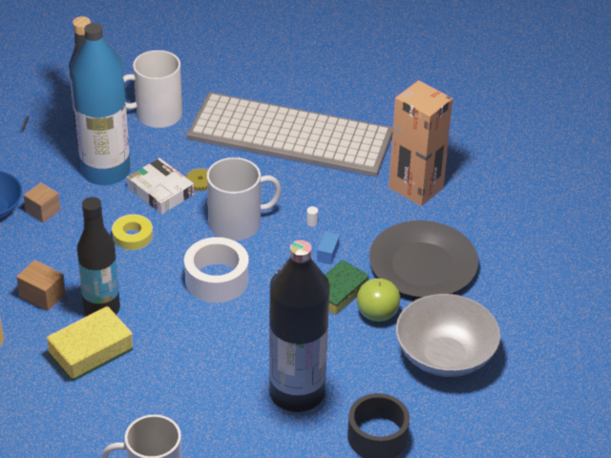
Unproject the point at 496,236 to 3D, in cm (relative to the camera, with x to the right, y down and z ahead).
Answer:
(33.0, 1.2, 273.1)

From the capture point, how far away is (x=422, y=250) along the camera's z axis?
2696 mm

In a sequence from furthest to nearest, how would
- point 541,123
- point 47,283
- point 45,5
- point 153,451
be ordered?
point 45,5 > point 541,123 > point 47,283 > point 153,451

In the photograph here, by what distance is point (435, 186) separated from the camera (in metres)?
2.788

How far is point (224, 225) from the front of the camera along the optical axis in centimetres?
268.9

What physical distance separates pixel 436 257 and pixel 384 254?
9.0 centimetres

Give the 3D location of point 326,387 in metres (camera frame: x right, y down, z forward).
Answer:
(0.034, 0.248, 2.475)

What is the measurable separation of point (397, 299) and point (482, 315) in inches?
5.44

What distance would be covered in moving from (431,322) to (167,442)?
498mm

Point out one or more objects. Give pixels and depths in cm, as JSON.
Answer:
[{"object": "cube", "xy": [42, 202], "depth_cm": 270.7}, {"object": "box", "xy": [160, 185], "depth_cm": 276.6}]

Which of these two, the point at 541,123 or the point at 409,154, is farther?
the point at 541,123

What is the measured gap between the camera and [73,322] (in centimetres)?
256.5

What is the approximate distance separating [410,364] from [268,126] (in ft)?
2.000

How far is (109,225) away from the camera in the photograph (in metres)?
2.731

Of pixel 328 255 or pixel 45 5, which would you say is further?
pixel 45 5

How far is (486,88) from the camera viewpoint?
3.027 metres

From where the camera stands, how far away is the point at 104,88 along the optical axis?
2.658m

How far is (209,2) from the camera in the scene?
10.536 ft
